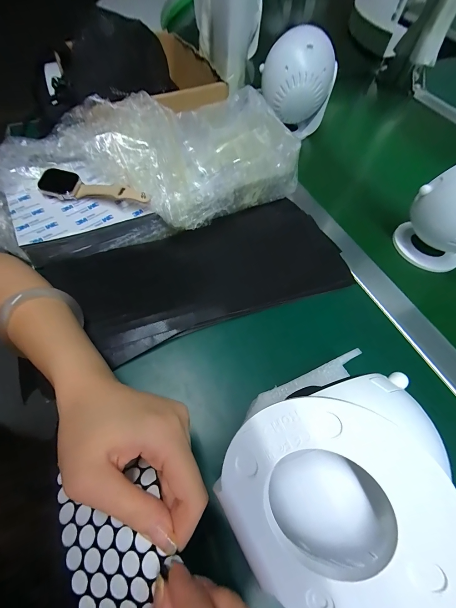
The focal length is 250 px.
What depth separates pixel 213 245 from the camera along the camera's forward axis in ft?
1.11

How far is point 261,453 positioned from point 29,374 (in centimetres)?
22.4

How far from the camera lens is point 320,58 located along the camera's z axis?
411mm

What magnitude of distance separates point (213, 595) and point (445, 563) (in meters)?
0.09

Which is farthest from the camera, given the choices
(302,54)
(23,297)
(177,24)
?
(177,24)

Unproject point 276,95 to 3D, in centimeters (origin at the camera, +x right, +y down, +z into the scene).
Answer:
(7.2, -32.1, 44.0)

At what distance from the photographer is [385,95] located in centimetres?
72.4

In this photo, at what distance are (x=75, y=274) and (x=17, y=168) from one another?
0.13 meters

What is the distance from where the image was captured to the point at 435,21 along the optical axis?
57.5cm

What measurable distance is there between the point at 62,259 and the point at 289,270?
282 mm

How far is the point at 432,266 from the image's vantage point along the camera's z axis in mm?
352

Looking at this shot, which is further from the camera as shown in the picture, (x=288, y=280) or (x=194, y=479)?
(x=288, y=280)

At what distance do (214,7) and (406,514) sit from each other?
1.962ft

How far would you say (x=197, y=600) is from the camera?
0.09 metres

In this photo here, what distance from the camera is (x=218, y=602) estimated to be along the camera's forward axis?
0.307 feet

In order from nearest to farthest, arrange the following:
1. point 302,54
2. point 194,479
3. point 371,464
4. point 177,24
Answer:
point 371,464, point 194,479, point 302,54, point 177,24

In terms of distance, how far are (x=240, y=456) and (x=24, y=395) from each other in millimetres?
224

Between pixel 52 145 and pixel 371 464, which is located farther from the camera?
pixel 52 145

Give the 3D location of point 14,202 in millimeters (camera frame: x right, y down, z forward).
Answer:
(-240, -111, 283)

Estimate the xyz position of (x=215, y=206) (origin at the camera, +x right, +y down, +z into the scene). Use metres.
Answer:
(-0.016, -0.109, 0.304)

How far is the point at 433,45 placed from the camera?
1.967 feet

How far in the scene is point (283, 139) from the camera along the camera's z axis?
13.32 inches

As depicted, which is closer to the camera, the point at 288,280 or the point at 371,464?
the point at 371,464
